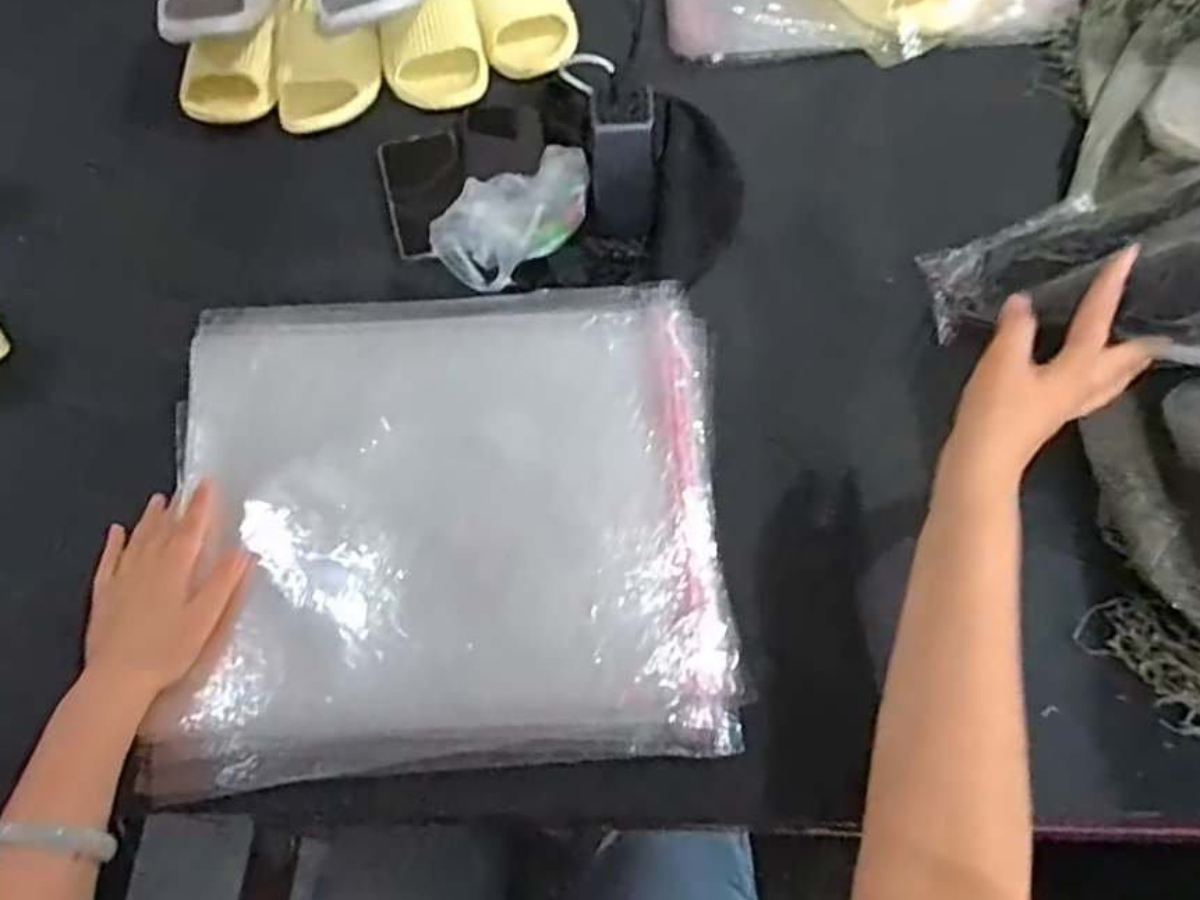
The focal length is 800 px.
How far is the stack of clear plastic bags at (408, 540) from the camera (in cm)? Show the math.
Endpoints: (141, 729), (741, 725)
Actual span ≈ 42.5 cm
Span in pixels = √((741 - 141)² + (729 - 725)²) = 600 px
Depth = focal length × actual span / span in pixels = 800 × 42.5 / 600 = 56.7 cm
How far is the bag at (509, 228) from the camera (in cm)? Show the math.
Endpoints: (437, 259), (584, 152)
Actual span ≈ 15.2 cm
Span in pixels = √((584 - 437)² + (259 - 152)²) = 182 px
Depth = focal length × actual span / span in pixels = 800 × 15.2 / 182 = 66.8 cm
